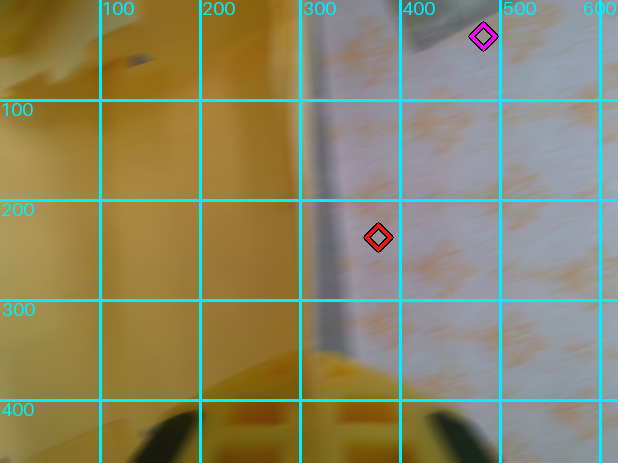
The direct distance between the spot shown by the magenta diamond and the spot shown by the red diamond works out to 20.5 cm.
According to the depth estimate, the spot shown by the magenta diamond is 30.9 cm from the camera.
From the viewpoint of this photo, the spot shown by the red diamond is 40.0 cm away.
